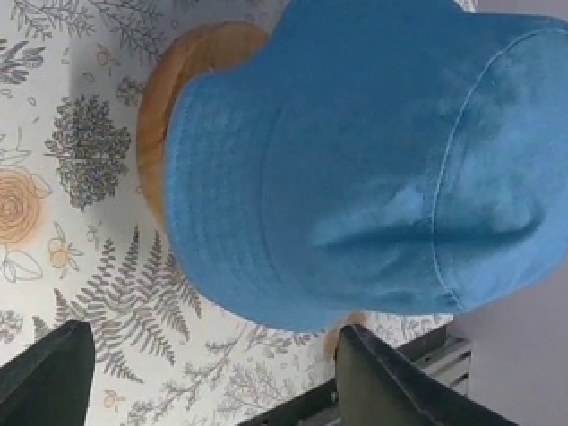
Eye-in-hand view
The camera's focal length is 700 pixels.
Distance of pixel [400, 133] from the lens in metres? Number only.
0.301
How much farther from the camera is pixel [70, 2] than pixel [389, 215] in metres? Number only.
0.055
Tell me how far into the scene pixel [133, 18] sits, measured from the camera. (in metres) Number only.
0.405
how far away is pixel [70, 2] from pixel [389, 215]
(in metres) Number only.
0.204
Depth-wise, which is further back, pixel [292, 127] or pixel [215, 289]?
pixel [215, 289]
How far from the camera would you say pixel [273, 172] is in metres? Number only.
0.329
